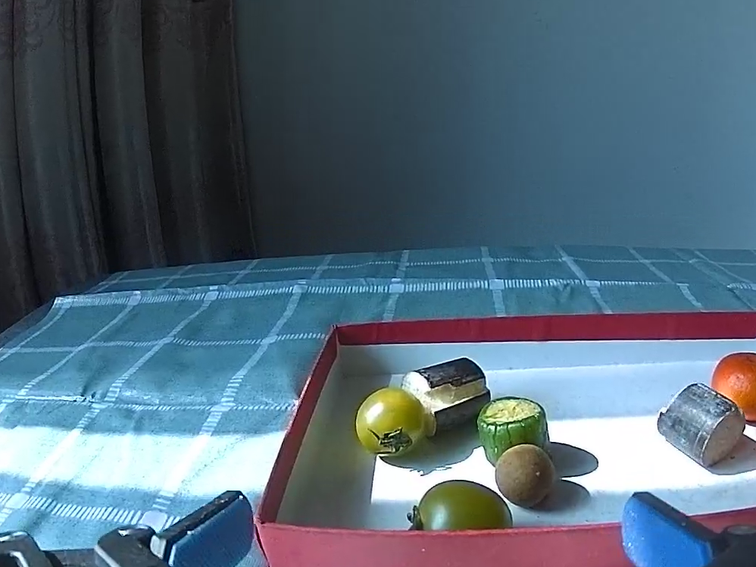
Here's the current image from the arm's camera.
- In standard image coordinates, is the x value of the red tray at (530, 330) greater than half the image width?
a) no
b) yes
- b
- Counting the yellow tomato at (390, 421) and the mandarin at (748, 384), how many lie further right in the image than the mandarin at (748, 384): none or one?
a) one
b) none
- b
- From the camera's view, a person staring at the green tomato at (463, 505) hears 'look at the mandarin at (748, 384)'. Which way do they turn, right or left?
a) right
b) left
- a
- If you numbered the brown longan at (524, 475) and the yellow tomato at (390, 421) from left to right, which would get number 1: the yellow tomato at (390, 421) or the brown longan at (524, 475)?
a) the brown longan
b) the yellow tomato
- b
